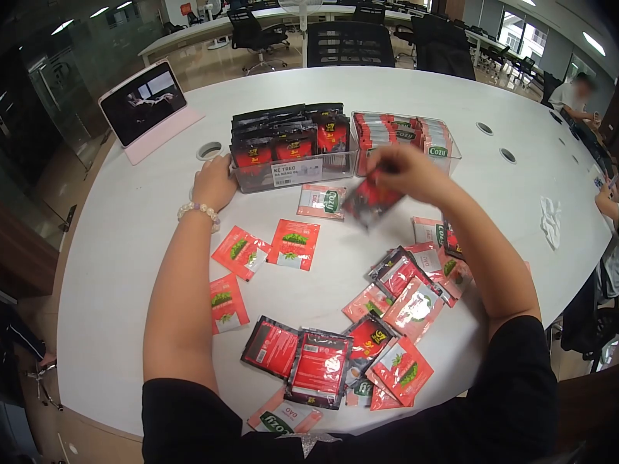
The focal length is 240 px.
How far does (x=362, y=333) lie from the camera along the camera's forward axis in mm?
277

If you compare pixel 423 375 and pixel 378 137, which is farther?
pixel 378 137

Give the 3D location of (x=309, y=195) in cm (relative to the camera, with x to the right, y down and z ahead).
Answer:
(0.0, -6.2, 39.6)

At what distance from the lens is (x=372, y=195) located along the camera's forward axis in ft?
1.083

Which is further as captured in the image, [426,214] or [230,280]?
[426,214]

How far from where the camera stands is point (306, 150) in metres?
0.356

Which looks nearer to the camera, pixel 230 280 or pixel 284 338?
pixel 284 338

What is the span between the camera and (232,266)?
0.331 metres

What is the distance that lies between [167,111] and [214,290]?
0.583m

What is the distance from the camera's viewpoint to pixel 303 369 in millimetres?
250

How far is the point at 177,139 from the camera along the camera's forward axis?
50.9 centimetres

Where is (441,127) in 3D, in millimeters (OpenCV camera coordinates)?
(270, -213, 395)

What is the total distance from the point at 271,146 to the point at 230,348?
294 millimetres

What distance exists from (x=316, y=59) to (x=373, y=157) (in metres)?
0.858

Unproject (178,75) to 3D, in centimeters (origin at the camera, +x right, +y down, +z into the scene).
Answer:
(-259.6, -315.7, 345.1)

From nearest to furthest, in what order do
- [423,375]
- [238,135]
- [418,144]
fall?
1. [423,375]
2. [238,135]
3. [418,144]

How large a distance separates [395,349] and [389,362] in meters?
0.019

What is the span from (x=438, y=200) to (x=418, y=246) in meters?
0.099

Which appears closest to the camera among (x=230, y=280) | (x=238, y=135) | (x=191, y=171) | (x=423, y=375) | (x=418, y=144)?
(x=423, y=375)

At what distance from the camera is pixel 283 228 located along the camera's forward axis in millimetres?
365

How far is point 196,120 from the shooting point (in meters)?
0.548

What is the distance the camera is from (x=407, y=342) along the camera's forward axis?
26.1 cm

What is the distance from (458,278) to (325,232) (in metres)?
0.223
